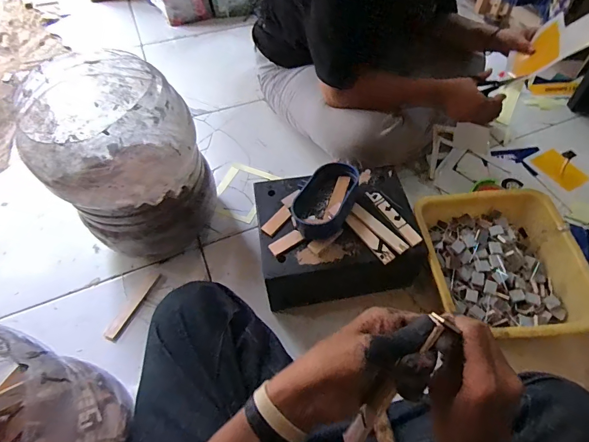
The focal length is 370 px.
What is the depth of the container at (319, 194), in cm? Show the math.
Endpoints: (342, 162), (306, 240)
True span ≈ 14.9 cm
Apparent span = √((342 − 306)² + (240 − 162)²) = 86 px
Depth = focal length × true span / apparent span = 370 × 14.9 / 86 = 64.1 cm
